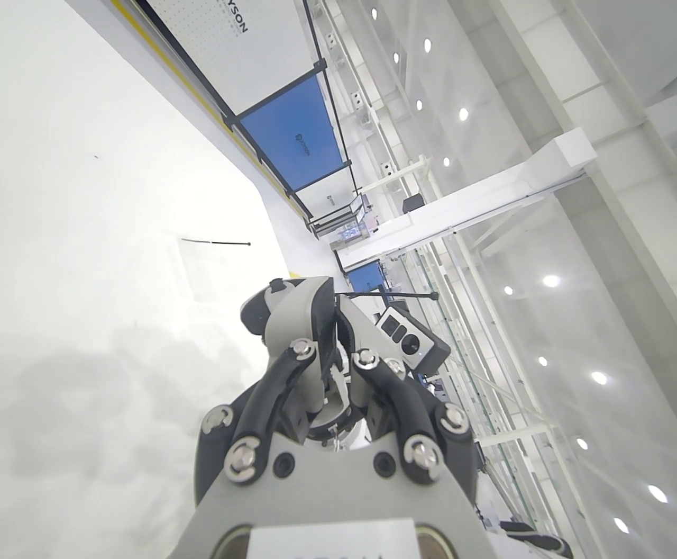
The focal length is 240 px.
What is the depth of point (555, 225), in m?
3.041
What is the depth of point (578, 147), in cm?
222.8
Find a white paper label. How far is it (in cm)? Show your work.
Location: (374, 538)
Endpoints: (249, 538), (416, 538)
Apparent span = 416 − 249 = 167 px
True span ≈ 3.6 cm
Distance from the camera = focal length × true span / apparent span = 240 × 3.6 / 167 = 5.2 cm
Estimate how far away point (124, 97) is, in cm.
29.7
